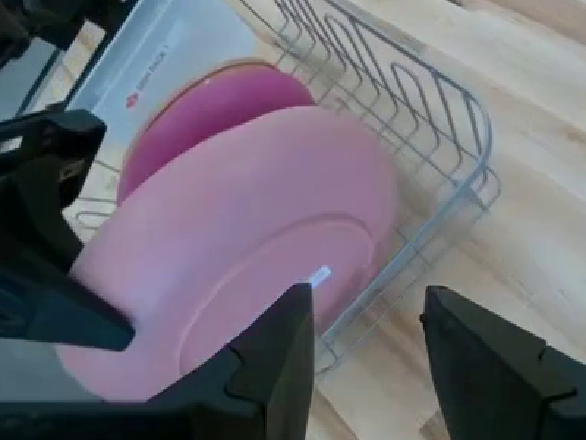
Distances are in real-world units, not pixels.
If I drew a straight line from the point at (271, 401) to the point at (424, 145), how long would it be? Around 39.7 centimeters
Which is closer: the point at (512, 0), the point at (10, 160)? The point at (10, 160)
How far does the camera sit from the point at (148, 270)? Around 17.9 centimeters
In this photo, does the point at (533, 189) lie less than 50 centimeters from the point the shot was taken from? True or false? True
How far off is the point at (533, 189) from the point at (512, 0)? Around 17.8 centimeters
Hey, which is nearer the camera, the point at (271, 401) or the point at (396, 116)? The point at (271, 401)
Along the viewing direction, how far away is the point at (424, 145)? Around 42.8 centimeters
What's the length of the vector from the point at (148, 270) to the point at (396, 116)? Around 33.4 centimeters
